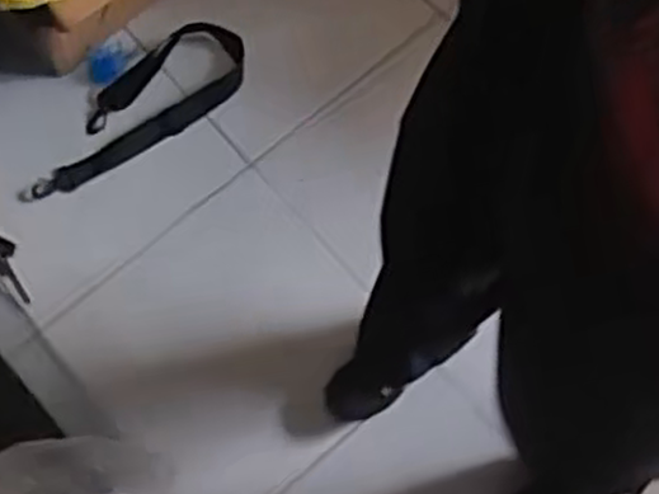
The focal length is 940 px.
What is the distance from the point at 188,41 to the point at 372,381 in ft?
1.959

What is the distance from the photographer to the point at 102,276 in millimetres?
1356

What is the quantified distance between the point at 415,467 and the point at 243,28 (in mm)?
719

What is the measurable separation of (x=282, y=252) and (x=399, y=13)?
1.470 feet

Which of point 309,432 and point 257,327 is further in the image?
point 257,327

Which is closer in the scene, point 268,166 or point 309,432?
point 309,432

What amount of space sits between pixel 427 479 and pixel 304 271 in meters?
0.368

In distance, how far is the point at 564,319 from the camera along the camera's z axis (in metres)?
0.955

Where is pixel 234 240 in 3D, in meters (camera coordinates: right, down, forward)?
(-0.144, -0.010, 1.411)

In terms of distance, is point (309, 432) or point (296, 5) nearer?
point (309, 432)

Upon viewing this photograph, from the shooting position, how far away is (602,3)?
47.7 cm

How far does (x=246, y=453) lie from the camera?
4.022 feet

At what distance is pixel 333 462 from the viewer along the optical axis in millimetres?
1244

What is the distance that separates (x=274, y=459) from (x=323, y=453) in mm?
65

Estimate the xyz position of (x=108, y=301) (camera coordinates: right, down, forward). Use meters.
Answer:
(-0.322, 0.080, 1.355)

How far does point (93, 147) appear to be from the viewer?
140.8 centimetres

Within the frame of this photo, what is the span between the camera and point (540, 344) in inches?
37.84

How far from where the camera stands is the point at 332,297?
1.445 meters

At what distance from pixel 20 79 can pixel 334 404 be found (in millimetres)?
678

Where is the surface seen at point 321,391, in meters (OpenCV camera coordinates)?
(-0.011, 0.197, 1.278)

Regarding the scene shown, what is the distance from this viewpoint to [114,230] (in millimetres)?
1378
